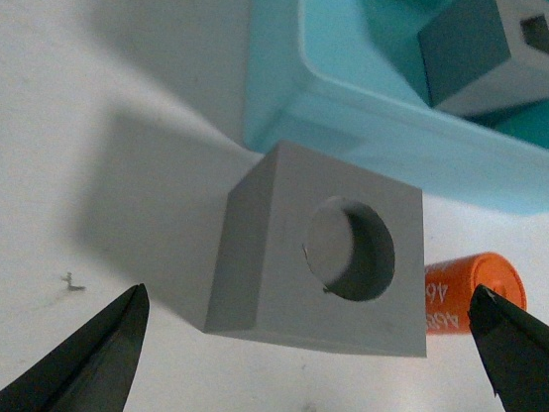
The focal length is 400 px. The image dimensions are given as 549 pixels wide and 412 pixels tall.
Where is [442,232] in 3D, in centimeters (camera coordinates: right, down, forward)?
(14.1, 2.2, 33.4)

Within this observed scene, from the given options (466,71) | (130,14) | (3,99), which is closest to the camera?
(3,99)

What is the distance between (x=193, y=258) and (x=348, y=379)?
0.419ft

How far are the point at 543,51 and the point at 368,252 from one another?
273 mm

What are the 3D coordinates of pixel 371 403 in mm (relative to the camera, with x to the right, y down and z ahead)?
(63, 129, 259)

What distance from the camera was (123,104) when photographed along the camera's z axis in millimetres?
248

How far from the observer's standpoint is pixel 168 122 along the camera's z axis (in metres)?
0.26

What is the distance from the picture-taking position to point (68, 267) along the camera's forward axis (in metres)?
0.21

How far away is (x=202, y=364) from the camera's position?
0.725ft

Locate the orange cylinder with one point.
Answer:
(463, 293)

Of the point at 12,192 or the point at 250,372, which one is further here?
the point at 250,372

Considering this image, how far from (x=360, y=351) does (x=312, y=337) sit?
38 millimetres

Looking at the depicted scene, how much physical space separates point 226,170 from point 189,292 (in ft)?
0.27

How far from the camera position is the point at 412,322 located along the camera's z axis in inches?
7.56

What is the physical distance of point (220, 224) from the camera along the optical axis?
251 mm

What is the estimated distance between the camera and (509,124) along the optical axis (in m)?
0.38

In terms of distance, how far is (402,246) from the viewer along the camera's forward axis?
203 millimetres

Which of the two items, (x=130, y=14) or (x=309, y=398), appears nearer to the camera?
(x=309, y=398)
